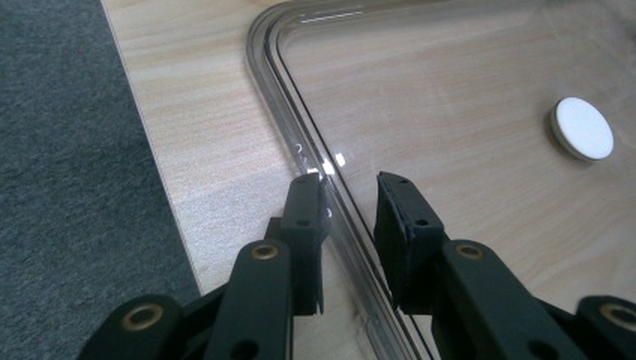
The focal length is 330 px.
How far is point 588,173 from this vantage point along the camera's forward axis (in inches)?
6.44

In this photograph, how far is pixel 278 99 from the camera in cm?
12.4

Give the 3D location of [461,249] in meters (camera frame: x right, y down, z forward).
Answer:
(0.031, 0.015, 0.070)

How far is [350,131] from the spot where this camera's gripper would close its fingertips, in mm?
31

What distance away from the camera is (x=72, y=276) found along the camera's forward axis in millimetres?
620

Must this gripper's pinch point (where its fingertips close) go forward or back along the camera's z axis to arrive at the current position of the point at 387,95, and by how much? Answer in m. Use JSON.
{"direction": "forward", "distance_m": 0.028}

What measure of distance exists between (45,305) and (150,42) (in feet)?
2.331

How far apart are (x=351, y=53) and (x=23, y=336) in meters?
0.768

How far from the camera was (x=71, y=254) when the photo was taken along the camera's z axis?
2.069ft

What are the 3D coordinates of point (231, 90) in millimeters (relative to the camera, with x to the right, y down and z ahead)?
(-32, -33, 120)

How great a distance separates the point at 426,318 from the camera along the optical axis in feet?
0.303

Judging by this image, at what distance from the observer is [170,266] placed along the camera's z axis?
670 millimetres

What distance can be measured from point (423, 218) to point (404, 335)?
1.52 inches

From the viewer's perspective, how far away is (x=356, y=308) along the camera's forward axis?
10.3 centimetres

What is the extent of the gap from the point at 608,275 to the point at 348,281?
4.85 inches

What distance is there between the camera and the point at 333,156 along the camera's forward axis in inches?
4.81

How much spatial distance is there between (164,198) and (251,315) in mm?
737

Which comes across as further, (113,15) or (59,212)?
(59,212)

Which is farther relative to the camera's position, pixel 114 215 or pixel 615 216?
pixel 114 215

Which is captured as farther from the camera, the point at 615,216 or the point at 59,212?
the point at 59,212

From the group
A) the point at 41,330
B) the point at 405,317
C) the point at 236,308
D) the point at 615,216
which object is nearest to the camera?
the point at 236,308

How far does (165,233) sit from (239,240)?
667 millimetres

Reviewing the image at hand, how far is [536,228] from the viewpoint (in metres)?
0.139

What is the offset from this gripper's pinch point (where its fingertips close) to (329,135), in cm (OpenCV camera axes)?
(-0.6, -2.4, 1.1)

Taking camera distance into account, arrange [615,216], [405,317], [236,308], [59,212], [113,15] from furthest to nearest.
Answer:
[59,212] > [615,216] > [113,15] > [405,317] > [236,308]

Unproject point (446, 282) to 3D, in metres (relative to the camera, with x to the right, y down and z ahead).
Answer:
(0.026, 0.021, 0.066)

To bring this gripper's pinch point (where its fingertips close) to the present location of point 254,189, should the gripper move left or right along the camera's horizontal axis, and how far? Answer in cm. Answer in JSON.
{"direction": "left", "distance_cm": 3.1}
